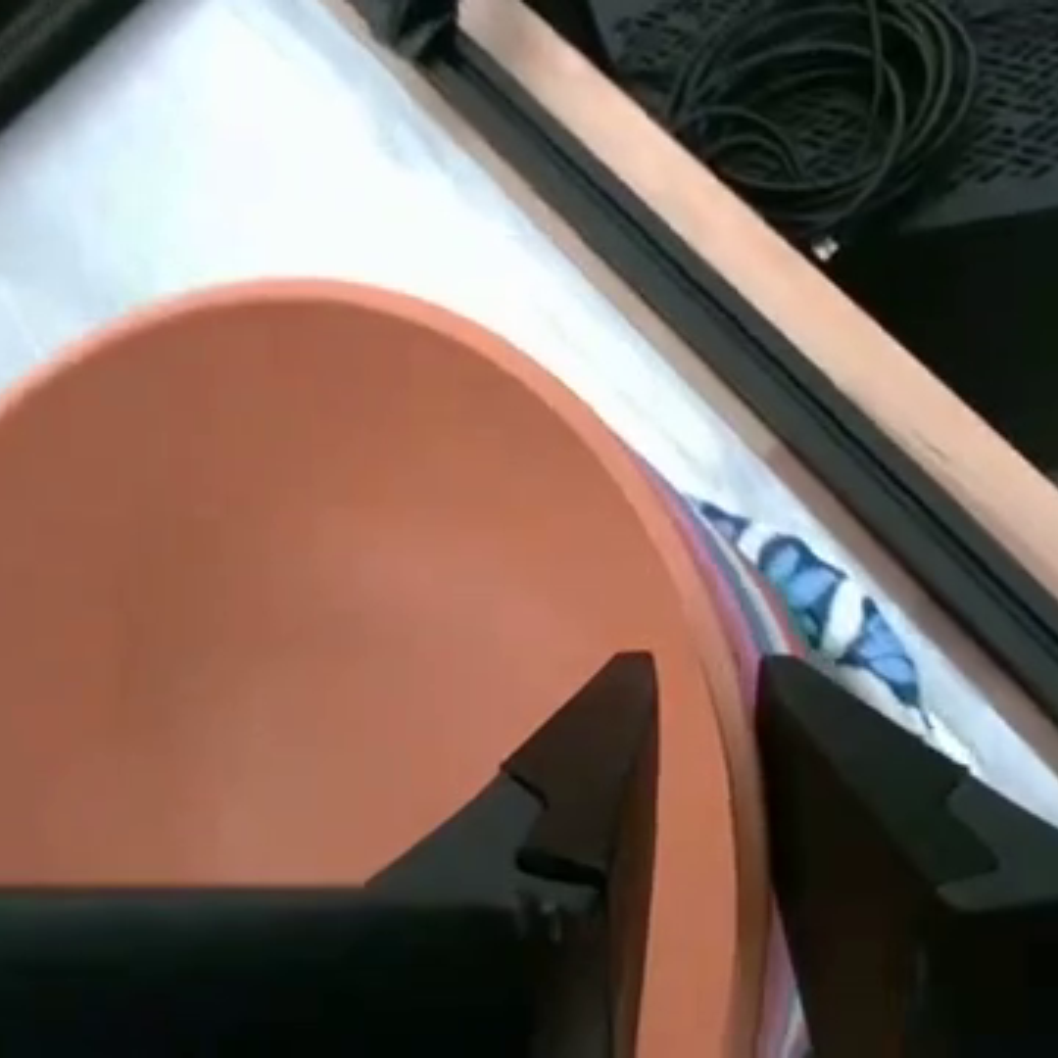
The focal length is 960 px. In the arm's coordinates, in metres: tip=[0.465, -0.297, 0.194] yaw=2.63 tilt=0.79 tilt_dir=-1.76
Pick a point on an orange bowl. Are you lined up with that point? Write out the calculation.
Orange bowl: at (218, 589)
Spot straight below the gripper: (835, 821)
Offset right in the picture ≈ -0.090 m
Offset up in the picture ≈ 0.030 m
Picture right, in the arm's axes = (cos(yaw), sin(yaw)) = (cos(2.63), sin(2.63)) = (-0.872, 0.490)
Picture up, in the arm's axes = (-sin(yaw), cos(yaw)) = (-0.490, -0.872)
Move = offset right × picture right + offset up × picture up = -0.090 × (-0.872, 0.490) + 0.030 × (-0.490, -0.872) = (0.064, -0.070) m
Target = tip + move = (0.465, -0.297) + (0.064, -0.070) = (0.529, -0.367) m
Distance to move = √(0.064² + (-0.070)²) = 0.095 m
Lined up (within 0.02 m)? 0.095 ≥ 0.02, so no
